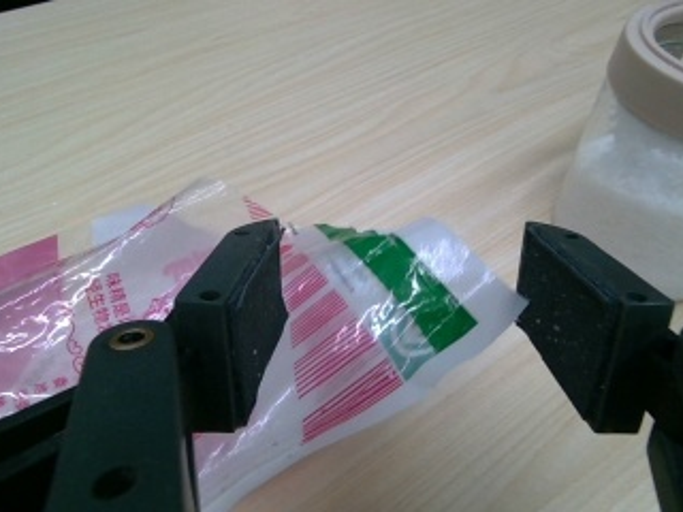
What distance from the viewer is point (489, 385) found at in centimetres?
17.1

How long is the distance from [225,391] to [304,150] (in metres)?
0.213

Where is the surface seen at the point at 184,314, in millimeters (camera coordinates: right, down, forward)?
(-24, 9, 73)

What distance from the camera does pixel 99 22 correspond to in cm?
39.9

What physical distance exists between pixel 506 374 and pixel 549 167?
0.130m

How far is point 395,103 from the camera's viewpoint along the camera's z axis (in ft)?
0.969

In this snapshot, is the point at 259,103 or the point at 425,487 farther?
the point at 259,103

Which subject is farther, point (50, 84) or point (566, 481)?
point (50, 84)

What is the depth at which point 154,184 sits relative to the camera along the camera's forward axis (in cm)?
25.7

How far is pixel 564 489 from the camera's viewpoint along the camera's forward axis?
0.480 ft

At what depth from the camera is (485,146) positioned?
0.858 ft

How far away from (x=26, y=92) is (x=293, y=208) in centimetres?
22.8

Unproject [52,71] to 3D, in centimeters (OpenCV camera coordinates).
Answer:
(-20.9, -13.4, 34.8)

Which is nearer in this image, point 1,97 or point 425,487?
point 425,487

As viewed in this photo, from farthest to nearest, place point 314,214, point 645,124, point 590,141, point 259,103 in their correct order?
point 259,103
point 314,214
point 590,141
point 645,124

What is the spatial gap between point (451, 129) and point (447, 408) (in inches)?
6.79

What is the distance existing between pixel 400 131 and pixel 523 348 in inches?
6.00

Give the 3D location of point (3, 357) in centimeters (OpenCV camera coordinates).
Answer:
(-10.0, 3.0, 14.3)

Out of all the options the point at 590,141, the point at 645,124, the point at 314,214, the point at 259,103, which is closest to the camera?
the point at 645,124

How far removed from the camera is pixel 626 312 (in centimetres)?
6.4

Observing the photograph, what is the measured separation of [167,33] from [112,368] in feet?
1.262

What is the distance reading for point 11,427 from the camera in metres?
0.064

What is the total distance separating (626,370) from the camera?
0.222ft
